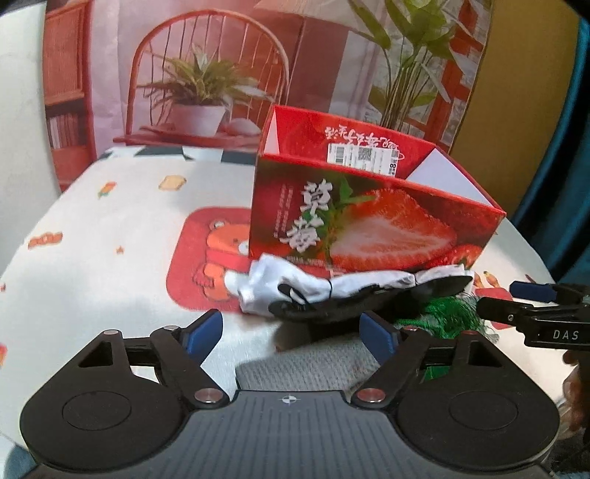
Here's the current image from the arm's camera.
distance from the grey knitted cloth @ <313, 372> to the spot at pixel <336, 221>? roughly 6.1 inches
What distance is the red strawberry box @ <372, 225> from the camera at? Maybe 10.9 inches.
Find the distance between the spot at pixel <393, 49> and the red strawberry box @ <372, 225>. I'd say 22.1 inches.
